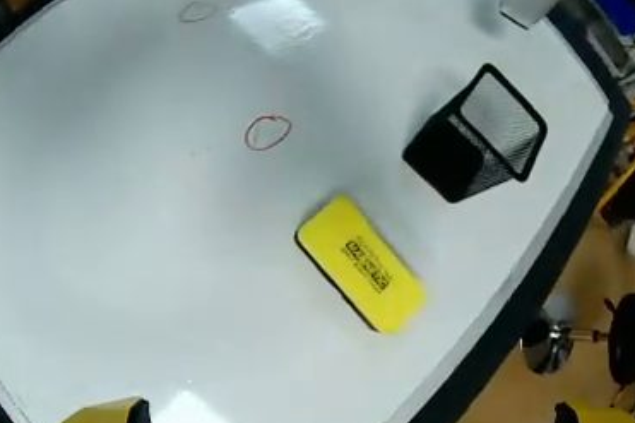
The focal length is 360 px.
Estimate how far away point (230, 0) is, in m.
0.293
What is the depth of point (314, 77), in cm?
31.1
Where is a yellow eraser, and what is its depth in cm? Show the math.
Position in the image: (338, 238)
Edge pixels: (318, 213), (406, 320)
Size in pixels = √((406 − 318)² + (320 − 213)²) = 139 px
Physical size ≈ 10.8 cm
Depth = focal length × physical size / size in pixels = 360 × 10.8 / 139 = 28.0 cm
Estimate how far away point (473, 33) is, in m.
0.390
